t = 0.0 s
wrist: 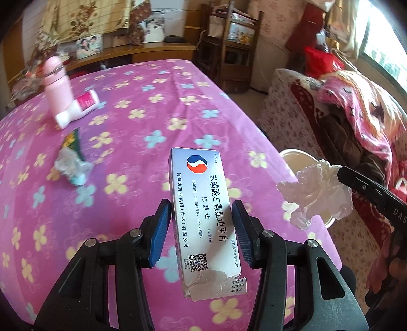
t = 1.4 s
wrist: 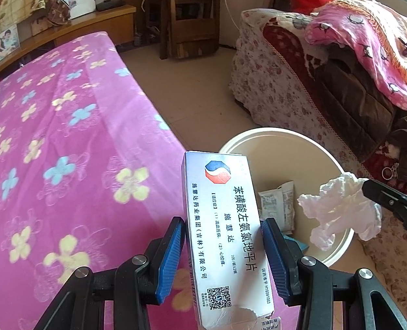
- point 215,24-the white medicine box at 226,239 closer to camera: The white medicine box at 226,239
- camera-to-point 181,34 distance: 1071 millimetres
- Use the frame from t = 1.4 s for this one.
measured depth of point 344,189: 164 millimetres
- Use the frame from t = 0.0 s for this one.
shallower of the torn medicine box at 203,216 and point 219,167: The torn medicine box at 203,216
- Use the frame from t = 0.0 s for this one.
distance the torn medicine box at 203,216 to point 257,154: 200 millimetres
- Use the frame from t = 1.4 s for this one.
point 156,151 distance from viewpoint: 204 millimetres
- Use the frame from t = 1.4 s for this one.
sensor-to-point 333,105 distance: 429 millimetres
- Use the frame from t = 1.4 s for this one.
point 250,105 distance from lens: 861 millimetres
